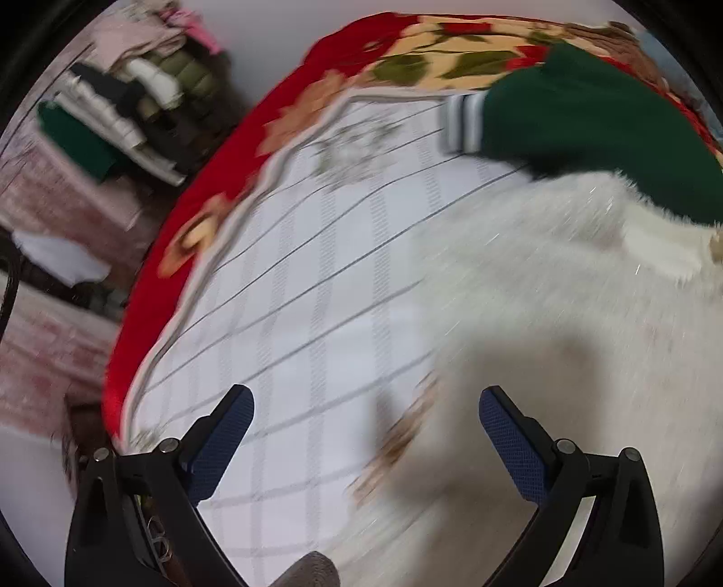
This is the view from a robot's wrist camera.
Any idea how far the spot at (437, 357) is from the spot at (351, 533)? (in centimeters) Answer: 14.7
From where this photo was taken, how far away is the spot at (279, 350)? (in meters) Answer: 0.237
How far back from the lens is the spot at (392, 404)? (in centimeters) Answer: 18.3
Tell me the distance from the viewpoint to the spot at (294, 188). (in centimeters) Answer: 32.8
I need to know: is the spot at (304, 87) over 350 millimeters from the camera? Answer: yep
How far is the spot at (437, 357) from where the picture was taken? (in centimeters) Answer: 18.4
